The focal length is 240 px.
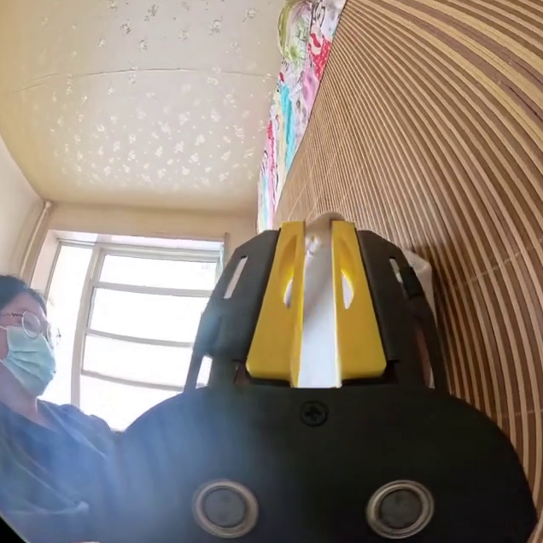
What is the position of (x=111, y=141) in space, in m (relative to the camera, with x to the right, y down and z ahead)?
(-1.350, -0.958, 1.531)

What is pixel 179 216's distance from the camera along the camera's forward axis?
238.5 centimetres

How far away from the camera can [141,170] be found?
6.070 feet

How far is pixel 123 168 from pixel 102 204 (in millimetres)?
762

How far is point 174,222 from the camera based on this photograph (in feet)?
7.74

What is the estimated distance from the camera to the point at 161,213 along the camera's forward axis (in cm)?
237.1

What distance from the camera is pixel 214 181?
199.3 cm

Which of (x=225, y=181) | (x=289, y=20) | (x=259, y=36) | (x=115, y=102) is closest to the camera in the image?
(x=289, y=20)

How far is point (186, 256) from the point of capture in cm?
249.8

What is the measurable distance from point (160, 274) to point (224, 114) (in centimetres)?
173.6

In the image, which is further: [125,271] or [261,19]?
[125,271]

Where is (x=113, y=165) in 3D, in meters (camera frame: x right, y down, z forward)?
(-1.457, -0.861, 1.778)

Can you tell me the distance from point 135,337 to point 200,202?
146.1cm

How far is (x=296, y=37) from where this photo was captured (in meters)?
0.58

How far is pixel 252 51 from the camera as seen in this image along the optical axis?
0.96 meters

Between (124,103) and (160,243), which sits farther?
(160,243)

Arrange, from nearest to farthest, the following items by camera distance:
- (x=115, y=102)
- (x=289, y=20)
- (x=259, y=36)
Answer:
(x=289, y=20) → (x=259, y=36) → (x=115, y=102)

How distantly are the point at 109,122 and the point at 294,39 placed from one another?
5.076 ft

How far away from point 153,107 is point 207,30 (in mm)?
660

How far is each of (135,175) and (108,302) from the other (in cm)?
131.7

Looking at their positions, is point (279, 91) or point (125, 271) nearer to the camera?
point (279, 91)

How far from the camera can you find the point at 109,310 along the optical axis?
222.9cm

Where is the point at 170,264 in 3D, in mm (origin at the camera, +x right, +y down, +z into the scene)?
(-1090, -48, 2495)
